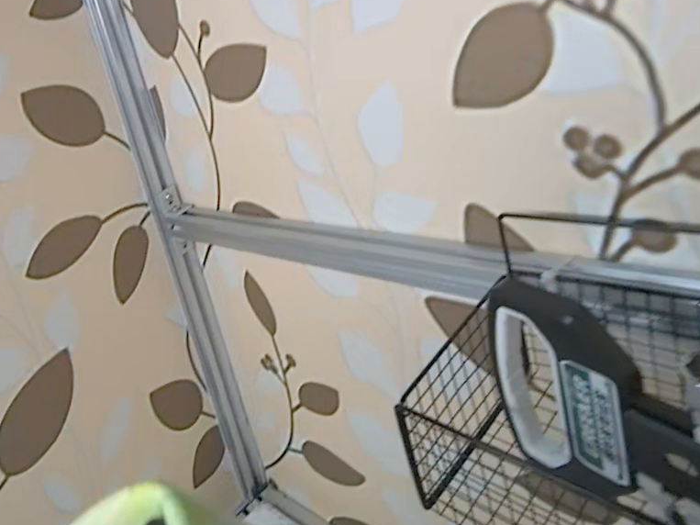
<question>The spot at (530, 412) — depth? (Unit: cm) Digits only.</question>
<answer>42.5</answer>
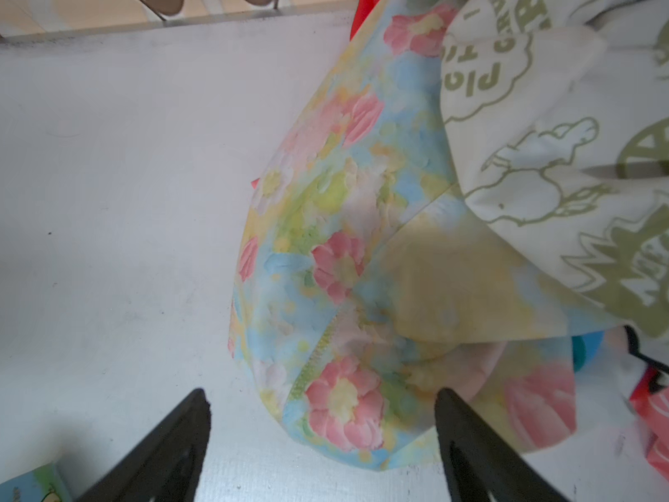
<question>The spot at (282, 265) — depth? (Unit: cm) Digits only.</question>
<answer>15.5</answer>
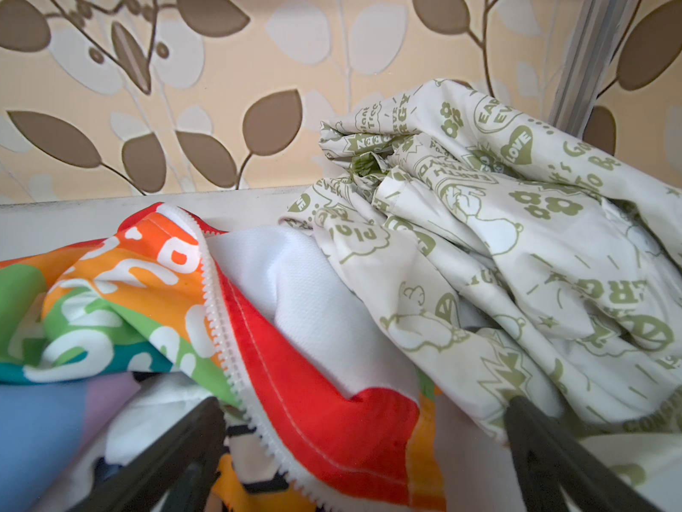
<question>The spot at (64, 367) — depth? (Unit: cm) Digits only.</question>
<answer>11.5</answer>
